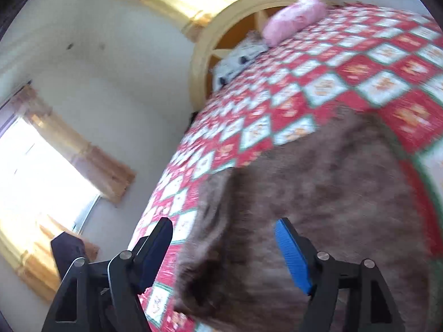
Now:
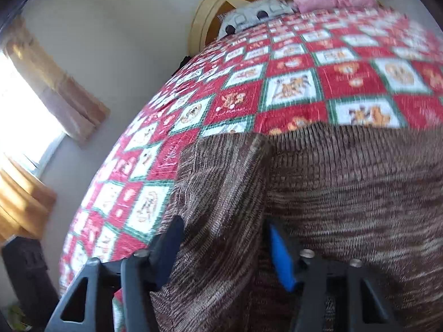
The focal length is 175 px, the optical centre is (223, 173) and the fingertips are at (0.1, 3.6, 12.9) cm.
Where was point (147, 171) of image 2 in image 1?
[181, 207]
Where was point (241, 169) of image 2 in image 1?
[221, 189]
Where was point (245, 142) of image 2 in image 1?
[225, 173]
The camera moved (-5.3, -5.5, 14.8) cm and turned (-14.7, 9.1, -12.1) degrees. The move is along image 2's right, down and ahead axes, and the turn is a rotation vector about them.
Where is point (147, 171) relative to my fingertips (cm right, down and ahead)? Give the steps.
Match in image 1: (181, 207)
Lens distortion: too large to triangulate
Depth by eye ≈ 29.8 cm
Right of the camera ≈ -13.9 cm
Down from the camera ≈ -0.5 cm
From the fingertips = (right, down, depth) − fingertips = (-13.9, -0.5, 29.8) − (0.1, 3.6, 12.9) = (-14.0, -4.1, 16.9) cm
Between the fingers? no
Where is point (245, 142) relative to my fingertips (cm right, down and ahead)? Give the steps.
Match in image 1: (225, 173)
Lens distortion: small
Corrected for the turn = (225, 173) rotated by (14.7, -9.1, 12.1) degrees = (202, 124)
Shift in x = 202 − 245 = -43 px
Pixels from centre = 202 − 223 = -21 px
Depth = (focal length × move right − pixels from centre × move ahead) / shift = (175 × (-5.3) − (-21) × 14.8) / (-43) = (-927.5 − (-310.8)) / (-43) = -616.7 / (-43) = 14.3 cm
Right of the camera = (x − centre x) × depth / focal length = (245 − 223) × 14.3 / 175 = 1.8 cm
Down from the camera = (y − centre y) × depth / focal length = (142 − 173) × 14.3 / 175 = -2.5 cm
From the fingertips = (right, down, depth) − fingertips = (1.8, -2.5, 14.3) − (0.1, 3.6, 12.9) = (1.7, -6.1, 1.4) cm
Between the fingers? no
